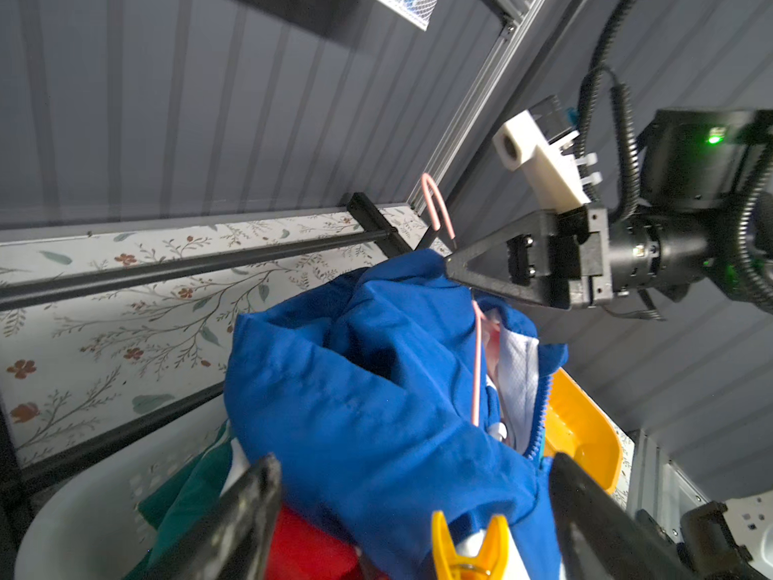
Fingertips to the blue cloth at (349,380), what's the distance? around 8.8 cm
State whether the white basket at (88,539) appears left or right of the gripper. left
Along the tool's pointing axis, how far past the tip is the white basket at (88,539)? around 4.3 cm
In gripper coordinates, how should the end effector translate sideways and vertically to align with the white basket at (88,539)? left by 17.8 cm, down by 11.6 cm
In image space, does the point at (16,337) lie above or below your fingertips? above
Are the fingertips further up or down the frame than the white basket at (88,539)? up
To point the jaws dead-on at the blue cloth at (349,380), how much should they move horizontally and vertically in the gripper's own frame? left by 3.2 cm, down by 3.7 cm
